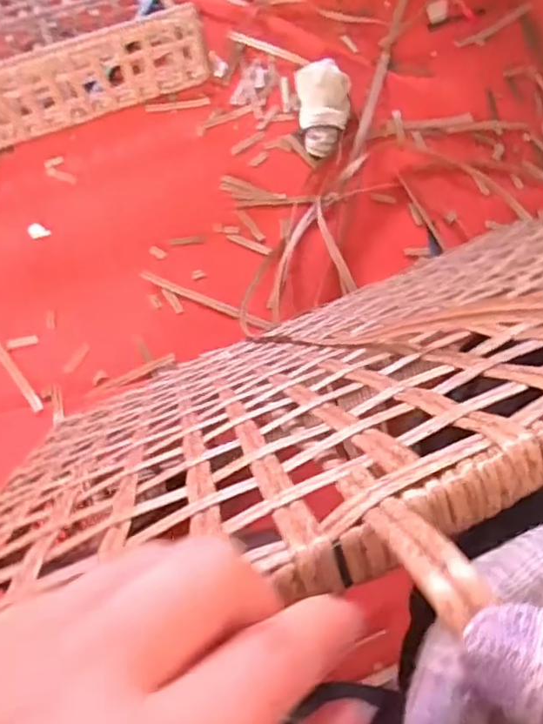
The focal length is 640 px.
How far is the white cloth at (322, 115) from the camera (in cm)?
96.4
